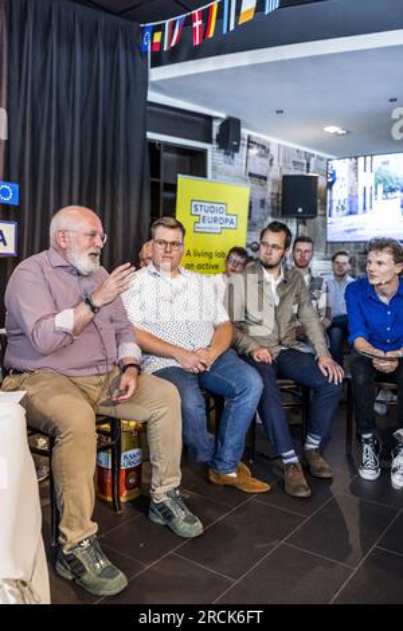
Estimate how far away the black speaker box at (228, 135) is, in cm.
529.3
